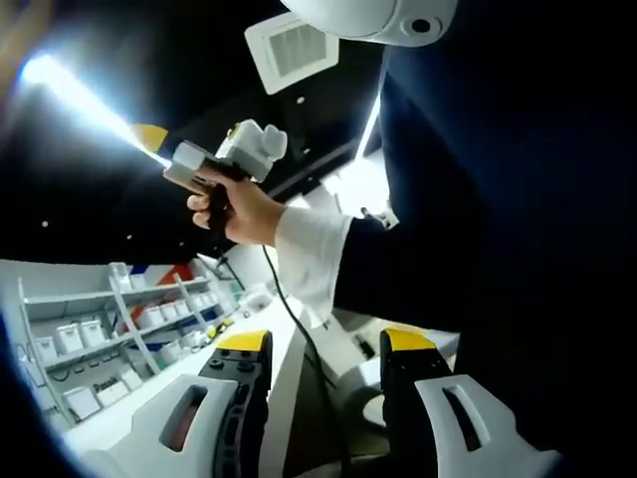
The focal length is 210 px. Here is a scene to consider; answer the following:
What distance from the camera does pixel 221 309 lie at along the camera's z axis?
4442 mm

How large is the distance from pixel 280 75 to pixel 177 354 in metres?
3.695

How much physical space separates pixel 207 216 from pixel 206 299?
4.301 m

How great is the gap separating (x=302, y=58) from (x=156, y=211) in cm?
296.4

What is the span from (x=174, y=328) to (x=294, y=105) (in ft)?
13.696

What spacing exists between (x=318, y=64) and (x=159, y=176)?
2.414 m

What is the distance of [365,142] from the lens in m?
5.087

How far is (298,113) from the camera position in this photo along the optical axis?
271.1cm

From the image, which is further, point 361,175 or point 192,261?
point 361,175

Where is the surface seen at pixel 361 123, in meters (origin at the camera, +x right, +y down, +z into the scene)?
(0.868, -2.517, 4.106)

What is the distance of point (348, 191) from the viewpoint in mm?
5943

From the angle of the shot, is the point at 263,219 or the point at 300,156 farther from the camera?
the point at 300,156

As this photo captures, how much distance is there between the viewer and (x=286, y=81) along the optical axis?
1805mm

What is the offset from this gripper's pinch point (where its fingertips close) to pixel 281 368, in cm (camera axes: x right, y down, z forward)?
(-3.2, 6.0, 2.8)

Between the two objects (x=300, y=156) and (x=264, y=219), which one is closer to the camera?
(x=264, y=219)

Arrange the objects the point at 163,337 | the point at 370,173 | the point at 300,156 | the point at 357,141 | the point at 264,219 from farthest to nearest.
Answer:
the point at 370,173 > the point at 357,141 > the point at 300,156 > the point at 163,337 > the point at 264,219

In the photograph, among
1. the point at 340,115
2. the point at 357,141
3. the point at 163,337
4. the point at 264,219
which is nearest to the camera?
the point at 264,219

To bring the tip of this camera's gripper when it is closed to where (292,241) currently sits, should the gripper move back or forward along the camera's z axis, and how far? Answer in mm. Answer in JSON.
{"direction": "forward", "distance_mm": 91}

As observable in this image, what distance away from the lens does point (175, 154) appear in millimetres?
174

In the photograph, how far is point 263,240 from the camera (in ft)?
0.830

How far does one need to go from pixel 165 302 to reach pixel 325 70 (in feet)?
15.204

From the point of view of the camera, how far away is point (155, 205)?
2.453 m

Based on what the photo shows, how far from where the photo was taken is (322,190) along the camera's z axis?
6.030 metres

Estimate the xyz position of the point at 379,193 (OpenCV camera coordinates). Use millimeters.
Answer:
(1646, -1289, 5818)

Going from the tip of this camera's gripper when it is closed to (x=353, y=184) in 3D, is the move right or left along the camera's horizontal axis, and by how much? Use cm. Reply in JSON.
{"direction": "right", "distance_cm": 91.9}

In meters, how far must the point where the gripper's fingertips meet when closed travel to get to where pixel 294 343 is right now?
0.131

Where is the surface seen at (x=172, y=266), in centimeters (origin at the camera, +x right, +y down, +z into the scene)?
(-348.3, 64.4, 400.1)
